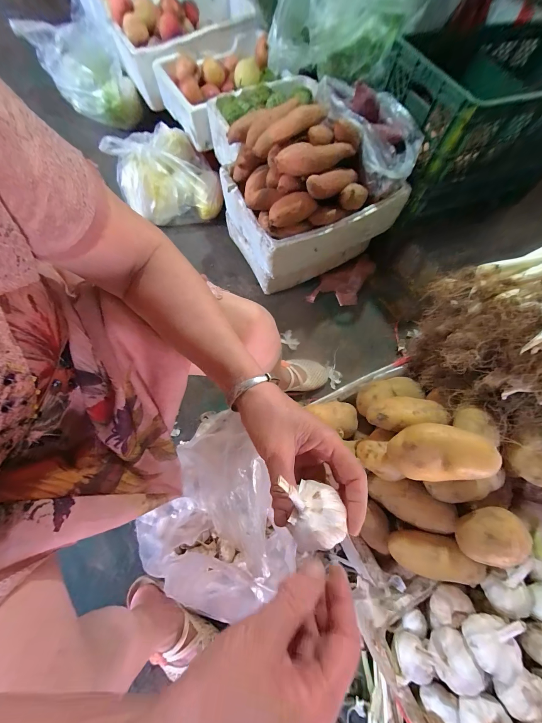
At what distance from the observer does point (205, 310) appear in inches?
11.31

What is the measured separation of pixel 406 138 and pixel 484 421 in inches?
26.87

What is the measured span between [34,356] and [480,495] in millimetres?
552

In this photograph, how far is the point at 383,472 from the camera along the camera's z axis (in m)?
0.402

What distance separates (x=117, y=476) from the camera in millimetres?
360

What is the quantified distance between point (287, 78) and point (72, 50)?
846 millimetres

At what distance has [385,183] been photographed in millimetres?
691

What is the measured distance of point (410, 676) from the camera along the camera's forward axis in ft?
1.177

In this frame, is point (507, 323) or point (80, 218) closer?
point (80, 218)

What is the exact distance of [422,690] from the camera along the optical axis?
36.3 centimetres

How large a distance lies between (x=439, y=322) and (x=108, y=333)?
0.556m

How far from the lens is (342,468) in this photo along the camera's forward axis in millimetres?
227

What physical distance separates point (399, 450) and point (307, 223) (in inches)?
22.35

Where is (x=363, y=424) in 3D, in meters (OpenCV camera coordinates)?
(0.165, 0.112, 0.473)

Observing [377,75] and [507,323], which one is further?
[377,75]

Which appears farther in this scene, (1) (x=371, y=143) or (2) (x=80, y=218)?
(1) (x=371, y=143)

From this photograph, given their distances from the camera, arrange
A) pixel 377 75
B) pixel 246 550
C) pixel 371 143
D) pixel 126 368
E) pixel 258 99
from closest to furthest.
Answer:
pixel 126 368 → pixel 246 550 → pixel 371 143 → pixel 377 75 → pixel 258 99

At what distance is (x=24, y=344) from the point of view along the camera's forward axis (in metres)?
0.212

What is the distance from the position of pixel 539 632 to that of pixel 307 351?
0.695 metres

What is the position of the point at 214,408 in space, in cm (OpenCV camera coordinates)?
(-15.7, 13.2, 74.1)

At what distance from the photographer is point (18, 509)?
27.6 cm

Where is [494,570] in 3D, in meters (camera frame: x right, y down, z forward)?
(0.322, 0.301, 0.383)

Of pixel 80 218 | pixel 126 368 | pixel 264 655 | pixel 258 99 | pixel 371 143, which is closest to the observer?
pixel 264 655
